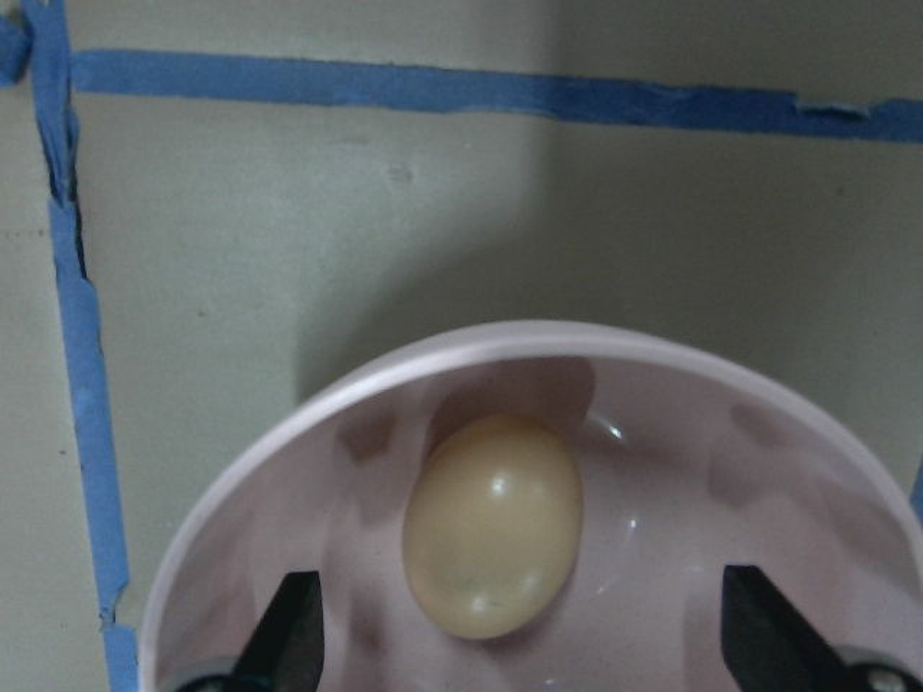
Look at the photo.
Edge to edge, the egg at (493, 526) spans 43 millimeters.
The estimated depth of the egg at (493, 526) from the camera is 158 millimeters.
